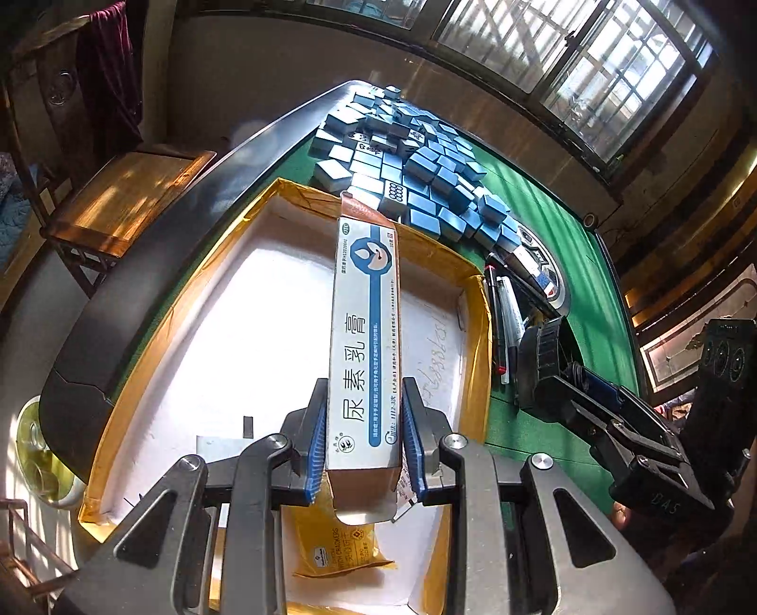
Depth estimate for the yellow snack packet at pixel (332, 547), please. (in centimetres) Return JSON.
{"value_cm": 12.8}

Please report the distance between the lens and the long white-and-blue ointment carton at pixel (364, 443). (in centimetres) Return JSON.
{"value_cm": 9.3}

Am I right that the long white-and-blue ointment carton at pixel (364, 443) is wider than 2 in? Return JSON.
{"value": false}

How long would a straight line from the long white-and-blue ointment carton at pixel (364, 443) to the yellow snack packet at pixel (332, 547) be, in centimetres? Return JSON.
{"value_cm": 10.0}

